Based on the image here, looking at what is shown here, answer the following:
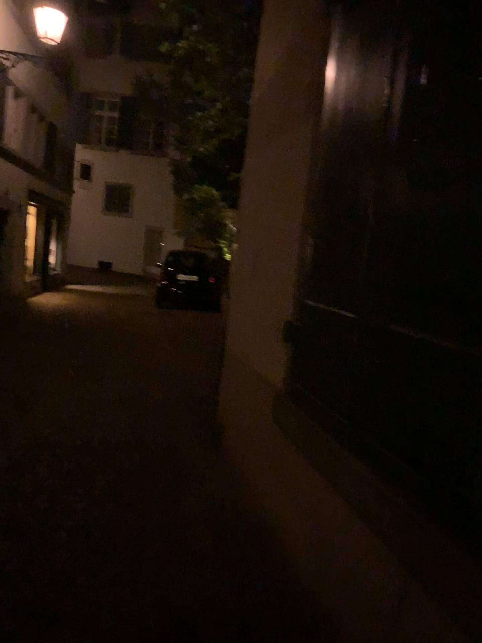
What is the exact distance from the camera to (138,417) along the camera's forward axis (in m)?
4.82

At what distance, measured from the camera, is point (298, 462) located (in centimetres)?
233

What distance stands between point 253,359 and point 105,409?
2361mm

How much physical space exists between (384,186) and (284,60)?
1.50 m

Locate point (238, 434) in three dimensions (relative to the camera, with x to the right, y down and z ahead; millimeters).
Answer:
(-10, 730, 3246)

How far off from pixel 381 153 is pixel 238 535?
212 cm

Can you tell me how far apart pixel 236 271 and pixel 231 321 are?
0.32 meters

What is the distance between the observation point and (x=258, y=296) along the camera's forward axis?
3133mm

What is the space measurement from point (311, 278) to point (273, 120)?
1.13 meters

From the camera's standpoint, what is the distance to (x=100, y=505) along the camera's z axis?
3.14m

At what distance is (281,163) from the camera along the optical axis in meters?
2.97

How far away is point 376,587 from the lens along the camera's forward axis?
1639 mm

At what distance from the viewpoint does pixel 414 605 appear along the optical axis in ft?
4.77

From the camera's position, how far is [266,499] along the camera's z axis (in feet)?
9.00

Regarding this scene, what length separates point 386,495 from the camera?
1.62 metres

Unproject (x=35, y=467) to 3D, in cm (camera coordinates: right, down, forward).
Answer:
(-137, 102, 357)

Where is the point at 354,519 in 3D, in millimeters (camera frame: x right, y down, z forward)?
(394, 711, 1847)
